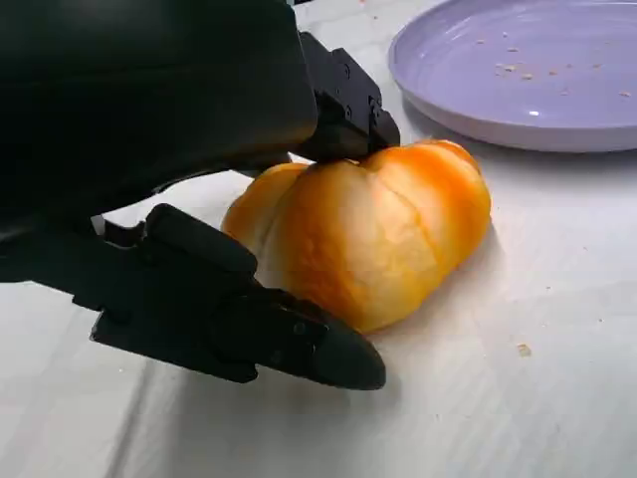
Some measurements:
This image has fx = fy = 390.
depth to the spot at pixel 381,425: 12.0 cm
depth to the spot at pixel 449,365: 12.8 cm
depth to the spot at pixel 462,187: 12.9 cm
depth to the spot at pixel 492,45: 25.6 cm
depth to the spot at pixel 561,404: 11.2 cm
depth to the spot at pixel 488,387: 12.0 cm
